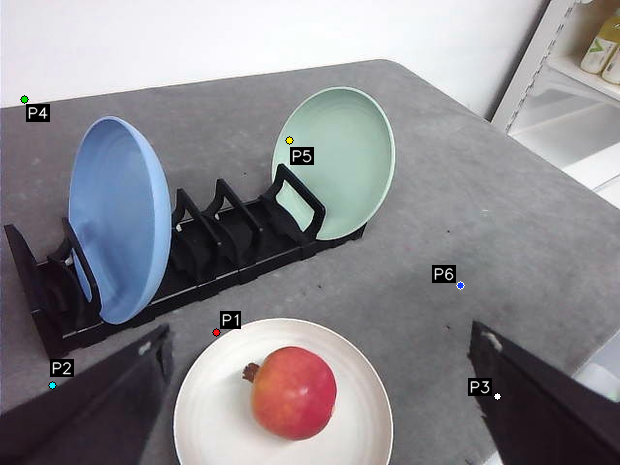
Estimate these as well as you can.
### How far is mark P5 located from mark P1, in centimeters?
28.7

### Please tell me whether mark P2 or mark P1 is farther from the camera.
mark P1

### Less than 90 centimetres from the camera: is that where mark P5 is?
Yes

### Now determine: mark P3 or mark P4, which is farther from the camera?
mark P4

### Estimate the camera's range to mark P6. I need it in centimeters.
61.4

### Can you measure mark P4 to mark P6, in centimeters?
73.2

